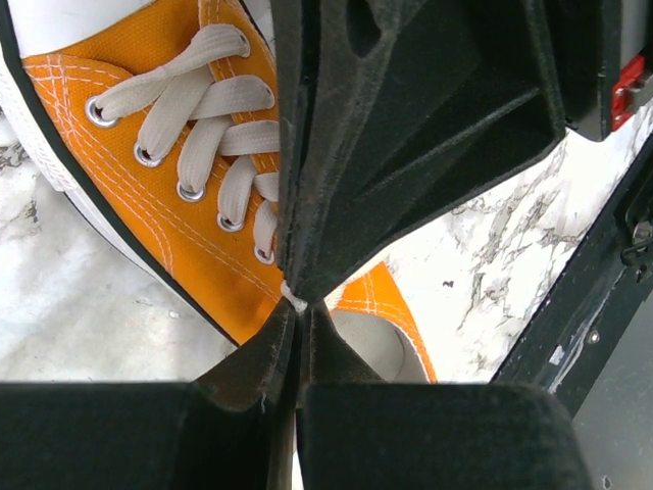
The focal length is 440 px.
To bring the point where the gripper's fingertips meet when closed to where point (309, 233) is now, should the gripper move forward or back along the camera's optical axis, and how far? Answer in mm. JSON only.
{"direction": "back", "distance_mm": 40}

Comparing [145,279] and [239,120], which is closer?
[239,120]

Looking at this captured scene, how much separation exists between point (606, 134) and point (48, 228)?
0.179 metres

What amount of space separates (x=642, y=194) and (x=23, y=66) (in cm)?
42.4

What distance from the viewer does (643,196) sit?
36.6 centimetres

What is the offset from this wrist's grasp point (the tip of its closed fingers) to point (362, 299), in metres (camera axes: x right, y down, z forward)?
(0.022, 0.000, 0.019)

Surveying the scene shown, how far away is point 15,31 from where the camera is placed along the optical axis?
118 mm

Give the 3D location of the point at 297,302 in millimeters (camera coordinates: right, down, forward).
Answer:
(-9, 17, 131)

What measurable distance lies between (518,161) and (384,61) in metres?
0.054

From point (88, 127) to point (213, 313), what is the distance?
76 millimetres

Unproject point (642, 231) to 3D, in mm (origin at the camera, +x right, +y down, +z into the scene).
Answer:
(269, -12, 375)

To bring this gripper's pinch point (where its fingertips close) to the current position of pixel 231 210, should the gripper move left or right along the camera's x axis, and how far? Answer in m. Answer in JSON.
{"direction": "left", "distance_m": 0.024}

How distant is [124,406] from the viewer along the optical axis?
0.032 m

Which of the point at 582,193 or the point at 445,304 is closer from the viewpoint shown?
the point at 445,304

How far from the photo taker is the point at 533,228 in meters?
0.312

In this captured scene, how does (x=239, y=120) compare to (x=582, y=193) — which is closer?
(x=239, y=120)

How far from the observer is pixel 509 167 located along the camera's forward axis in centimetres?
11.0

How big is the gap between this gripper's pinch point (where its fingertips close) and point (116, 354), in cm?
9.1

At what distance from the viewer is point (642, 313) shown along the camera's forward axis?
0.420 meters

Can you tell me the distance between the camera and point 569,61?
8.4cm

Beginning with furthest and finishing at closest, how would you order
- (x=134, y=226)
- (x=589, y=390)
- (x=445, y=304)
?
(x=589, y=390)
(x=445, y=304)
(x=134, y=226)

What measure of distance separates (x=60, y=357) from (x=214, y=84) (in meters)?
0.124

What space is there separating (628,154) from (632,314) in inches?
6.01

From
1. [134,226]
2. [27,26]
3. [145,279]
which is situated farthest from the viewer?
[145,279]

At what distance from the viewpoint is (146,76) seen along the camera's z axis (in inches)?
4.93

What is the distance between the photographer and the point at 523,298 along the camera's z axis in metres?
0.322

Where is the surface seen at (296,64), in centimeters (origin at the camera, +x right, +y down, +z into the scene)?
(-0.6, -3.6, 8.8)
